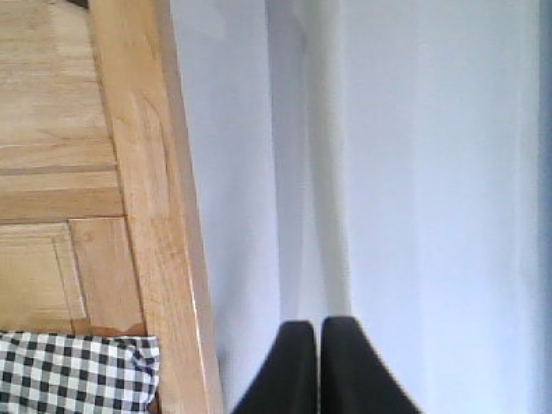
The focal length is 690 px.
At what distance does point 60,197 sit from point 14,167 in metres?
0.053

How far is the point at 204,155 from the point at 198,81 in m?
0.087

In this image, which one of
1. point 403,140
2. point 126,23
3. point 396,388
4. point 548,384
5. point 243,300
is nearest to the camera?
point 396,388

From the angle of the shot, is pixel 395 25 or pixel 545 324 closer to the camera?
pixel 395 25

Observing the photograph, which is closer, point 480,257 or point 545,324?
point 480,257

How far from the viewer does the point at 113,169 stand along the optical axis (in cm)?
71.0

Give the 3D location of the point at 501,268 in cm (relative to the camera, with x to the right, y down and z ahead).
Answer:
(26.7, 7.3, 80.9)

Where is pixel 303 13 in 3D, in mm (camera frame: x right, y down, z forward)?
(30, -210, 748)

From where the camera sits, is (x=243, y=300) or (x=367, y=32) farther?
(x=243, y=300)

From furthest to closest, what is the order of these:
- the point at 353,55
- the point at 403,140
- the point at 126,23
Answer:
the point at 403,140
the point at 353,55
the point at 126,23

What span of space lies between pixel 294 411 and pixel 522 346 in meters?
0.811

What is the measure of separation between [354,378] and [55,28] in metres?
0.639

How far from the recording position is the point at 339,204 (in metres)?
0.749

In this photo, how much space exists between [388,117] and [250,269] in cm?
25.5

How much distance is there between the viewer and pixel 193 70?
2.607 feet

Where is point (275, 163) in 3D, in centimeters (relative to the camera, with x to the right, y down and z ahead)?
(0.0, -5.2, 83.2)

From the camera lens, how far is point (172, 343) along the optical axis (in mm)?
768

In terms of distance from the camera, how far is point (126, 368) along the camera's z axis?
76.2cm

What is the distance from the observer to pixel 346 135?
732 millimetres

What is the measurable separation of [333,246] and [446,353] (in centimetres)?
21.3

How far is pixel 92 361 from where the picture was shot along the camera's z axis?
0.759 meters

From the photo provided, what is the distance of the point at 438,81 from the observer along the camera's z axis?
765 mm

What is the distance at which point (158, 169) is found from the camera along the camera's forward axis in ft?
2.285
